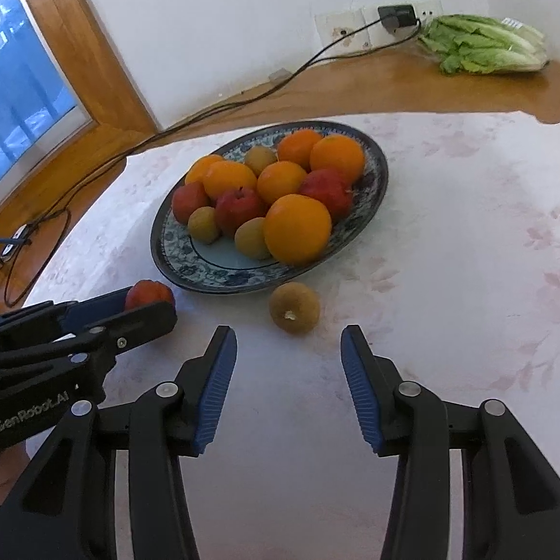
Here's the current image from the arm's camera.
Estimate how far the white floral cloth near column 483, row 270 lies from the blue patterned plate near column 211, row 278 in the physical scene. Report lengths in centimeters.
~15.2 cm
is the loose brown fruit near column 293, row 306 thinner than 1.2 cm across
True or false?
false
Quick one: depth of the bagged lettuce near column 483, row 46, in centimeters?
Approximately 26.5 cm.
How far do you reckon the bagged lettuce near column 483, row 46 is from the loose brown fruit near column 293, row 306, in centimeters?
Around 42.4 cm, point to point.
